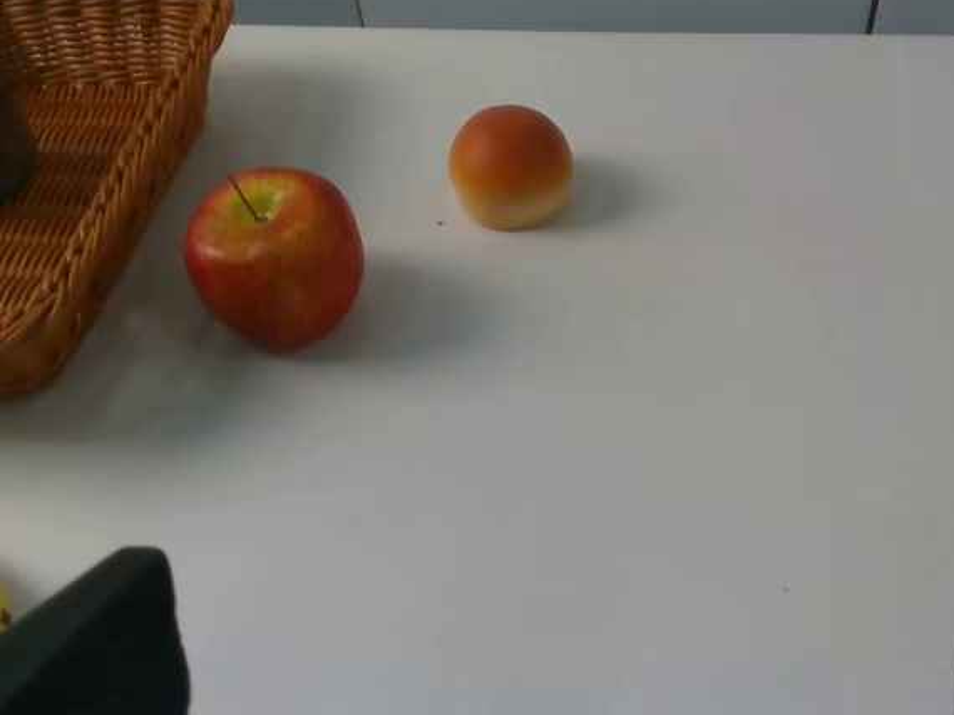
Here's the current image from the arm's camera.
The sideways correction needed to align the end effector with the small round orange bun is 13 mm to the left.
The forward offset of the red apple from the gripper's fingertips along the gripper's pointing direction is 323 mm.
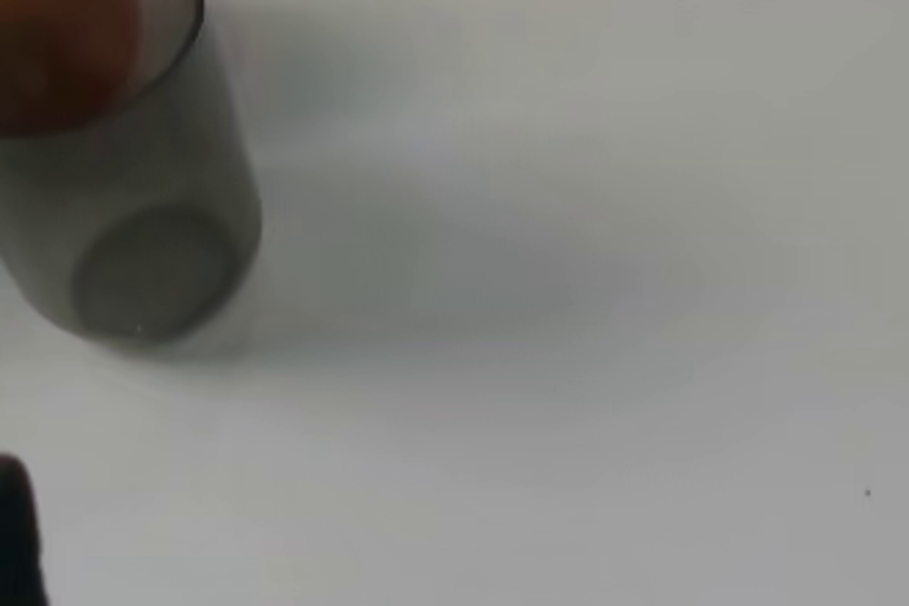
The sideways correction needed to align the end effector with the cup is 113 mm to the left.
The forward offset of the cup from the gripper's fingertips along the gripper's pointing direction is 230 mm.
